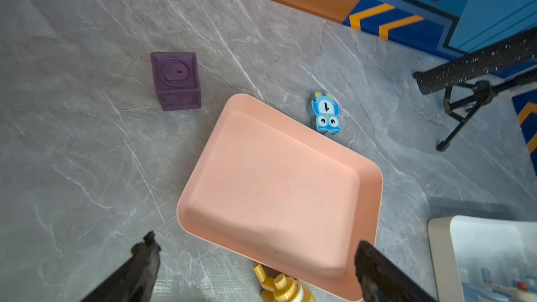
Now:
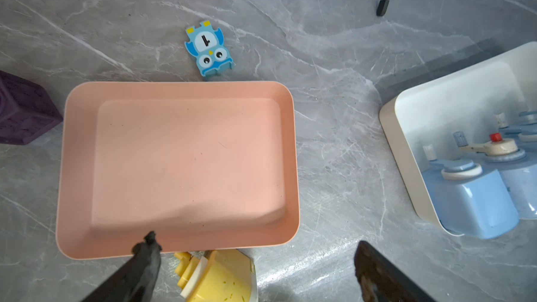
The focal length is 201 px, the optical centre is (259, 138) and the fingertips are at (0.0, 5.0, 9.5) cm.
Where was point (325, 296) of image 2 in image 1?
out of view
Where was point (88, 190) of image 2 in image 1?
[199, 173]
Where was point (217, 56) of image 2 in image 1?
[331, 121]
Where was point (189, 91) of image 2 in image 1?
[303, 135]
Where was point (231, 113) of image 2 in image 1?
[323, 167]
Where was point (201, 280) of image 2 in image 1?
out of view
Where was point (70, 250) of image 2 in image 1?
[181, 218]
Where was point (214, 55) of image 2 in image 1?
[329, 120]
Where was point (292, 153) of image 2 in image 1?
[371, 227]
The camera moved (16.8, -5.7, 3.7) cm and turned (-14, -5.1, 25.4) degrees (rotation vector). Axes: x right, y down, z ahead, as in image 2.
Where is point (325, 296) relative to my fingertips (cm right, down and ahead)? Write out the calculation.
Same point in image 1: out of view, so can't triangulate
Depth ≈ 26.7 cm
Right of the camera ≈ 8.7 cm
Down from the camera ≈ 19.7 cm
From the fingertips = (right, down, depth) − fingertips = (8.7, 19.7, 26.7) − (0.0, 5.0, 9.5) = (8.7, 14.7, 17.2) cm
Would the fingertips close on that exact spot? no
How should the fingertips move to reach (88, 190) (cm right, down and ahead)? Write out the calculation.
Same point in image 1: (199, 173)
Lens distortion: small
Without the rotation = (199, 173) rotated by (14, 5.1, -25.4) degrees = (228, 142)
Disparity in x = 228 − 88 = 140 px
Pixels from centre = 228 − 259 = -31 px
Depth = (focal length × move right − pixels from centre × move ahead) / disparity = (201 × 16.8 − (-31) × 3.7) / 140 = (3376.8 − (-114.7)) / 140 = 3491.5 / 140 = 24.9 cm
Right of the camera ≈ -21.3 cm
Down from the camera ≈ 6.1 cm
From the fingertips = (right, down, depth) − fingertips = (-21.3, 6.1, 24.9) − (0.0, 5.0, 9.5) = (-21.3, 1.1, 15.4) cm
Would the fingertips close on that exact spot? no
